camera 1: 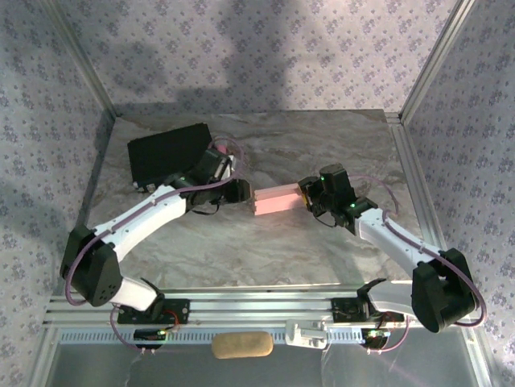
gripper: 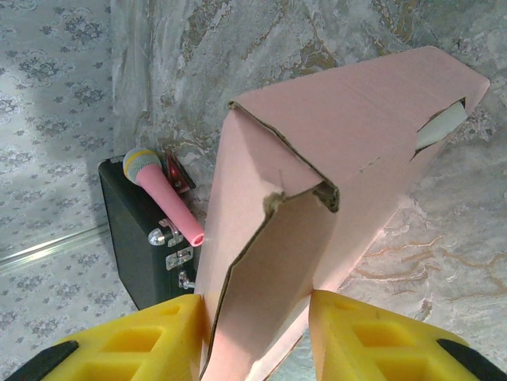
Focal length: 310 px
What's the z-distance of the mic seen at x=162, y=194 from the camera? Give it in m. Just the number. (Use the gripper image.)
0.403

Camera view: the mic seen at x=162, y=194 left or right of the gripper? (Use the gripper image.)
left

